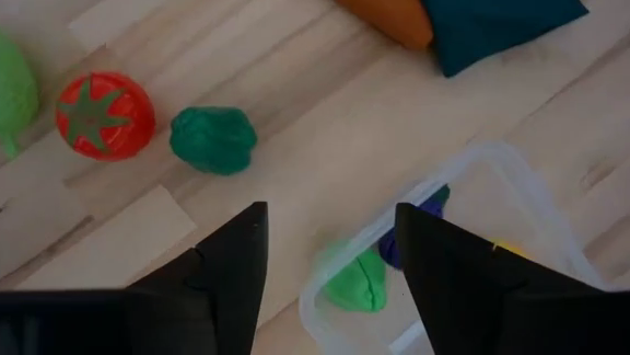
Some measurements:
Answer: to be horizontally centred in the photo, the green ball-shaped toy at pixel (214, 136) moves right.
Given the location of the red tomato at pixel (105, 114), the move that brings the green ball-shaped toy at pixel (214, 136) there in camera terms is 60 mm left, 12 mm up and 7 mm back.
